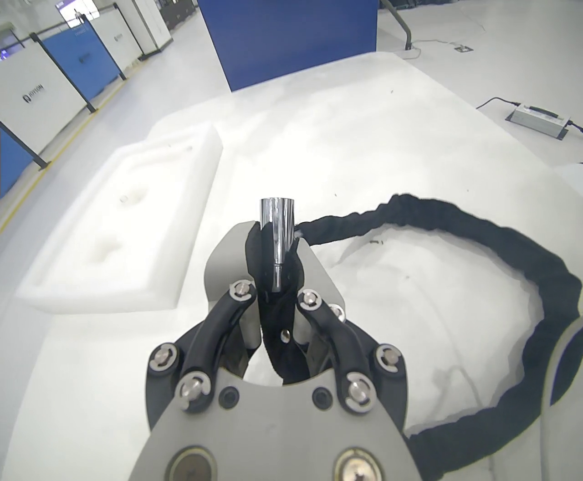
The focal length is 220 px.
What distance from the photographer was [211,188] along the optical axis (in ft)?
1.06

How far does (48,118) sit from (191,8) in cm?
602.4

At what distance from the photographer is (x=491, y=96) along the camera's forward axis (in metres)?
1.24

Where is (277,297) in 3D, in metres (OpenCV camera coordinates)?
(-0.001, 0.027, 0.112)

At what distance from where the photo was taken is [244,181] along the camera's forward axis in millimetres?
315

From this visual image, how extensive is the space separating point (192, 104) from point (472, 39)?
9.017 feet

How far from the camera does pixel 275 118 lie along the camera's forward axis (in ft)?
1.33

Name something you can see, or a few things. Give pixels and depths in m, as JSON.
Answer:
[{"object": "chrome cylinder", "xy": [276, 228], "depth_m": 0.121}, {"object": "sleeve", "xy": [502, 245], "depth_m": 0.165}]

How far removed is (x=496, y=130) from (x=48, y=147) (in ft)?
13.31

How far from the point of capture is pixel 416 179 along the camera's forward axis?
0.788 feet

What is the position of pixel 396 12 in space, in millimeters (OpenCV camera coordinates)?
(977, -1939, 1641)

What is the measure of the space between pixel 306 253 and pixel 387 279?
0.11 m

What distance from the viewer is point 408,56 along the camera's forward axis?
1778 mm

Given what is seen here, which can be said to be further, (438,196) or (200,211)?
(200,211)

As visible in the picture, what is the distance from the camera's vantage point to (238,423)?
55 mm

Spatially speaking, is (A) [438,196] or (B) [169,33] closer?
(A) [438,196]

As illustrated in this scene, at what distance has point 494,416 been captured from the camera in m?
0.11

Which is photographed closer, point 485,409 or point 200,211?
point 485,409
